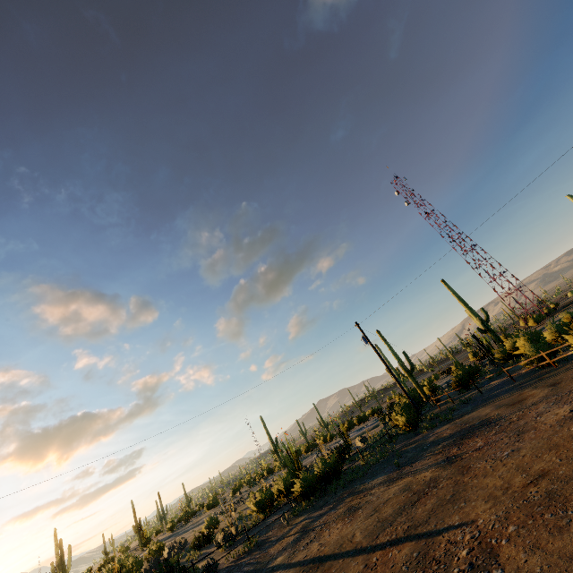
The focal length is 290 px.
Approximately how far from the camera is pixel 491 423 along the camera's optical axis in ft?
39.4

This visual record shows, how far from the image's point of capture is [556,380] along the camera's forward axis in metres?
12.9

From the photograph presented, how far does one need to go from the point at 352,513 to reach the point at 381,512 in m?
2.00

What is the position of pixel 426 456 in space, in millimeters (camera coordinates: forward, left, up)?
(12461, -6094, -7379)

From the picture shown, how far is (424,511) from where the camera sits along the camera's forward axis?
25.3ft

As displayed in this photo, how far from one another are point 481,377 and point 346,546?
23478mm

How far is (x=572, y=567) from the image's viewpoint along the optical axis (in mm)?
3801

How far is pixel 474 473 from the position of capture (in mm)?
8266

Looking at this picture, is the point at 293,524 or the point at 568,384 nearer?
the point at 568,384

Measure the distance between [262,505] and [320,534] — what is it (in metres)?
10.9

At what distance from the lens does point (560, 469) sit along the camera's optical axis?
5.98 metres

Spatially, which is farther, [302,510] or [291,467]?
[291,467]

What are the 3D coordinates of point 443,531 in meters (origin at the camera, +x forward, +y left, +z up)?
(6.31, -3.46, -5.40)

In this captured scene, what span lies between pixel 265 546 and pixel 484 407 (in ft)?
42.6

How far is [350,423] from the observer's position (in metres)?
57.8

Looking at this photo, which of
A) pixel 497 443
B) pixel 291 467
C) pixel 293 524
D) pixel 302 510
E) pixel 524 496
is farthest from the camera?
pixel 291 467

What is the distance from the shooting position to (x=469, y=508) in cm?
657

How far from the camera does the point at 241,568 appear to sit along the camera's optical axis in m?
12.1

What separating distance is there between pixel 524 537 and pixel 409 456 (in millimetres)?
10571

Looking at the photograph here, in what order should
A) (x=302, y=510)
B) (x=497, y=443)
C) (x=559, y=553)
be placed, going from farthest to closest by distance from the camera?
(x=302, y=510), (x=497, y=443), (x=559, y=553)

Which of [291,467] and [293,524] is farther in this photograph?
[291,467]

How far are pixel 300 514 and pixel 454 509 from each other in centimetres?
1137

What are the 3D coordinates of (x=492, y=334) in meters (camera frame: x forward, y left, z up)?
(26.95, -19.41, -4.51)
